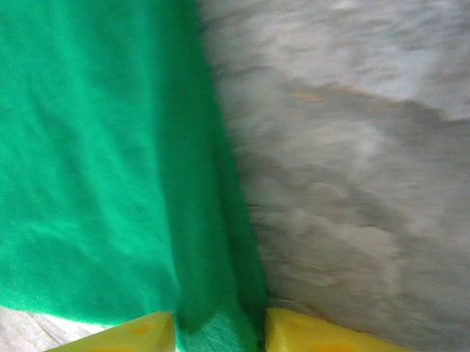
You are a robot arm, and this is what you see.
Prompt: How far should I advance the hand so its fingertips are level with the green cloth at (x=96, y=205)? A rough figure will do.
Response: 3 cm

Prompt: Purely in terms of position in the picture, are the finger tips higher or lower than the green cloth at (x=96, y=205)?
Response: lower

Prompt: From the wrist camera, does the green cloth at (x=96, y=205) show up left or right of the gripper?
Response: left

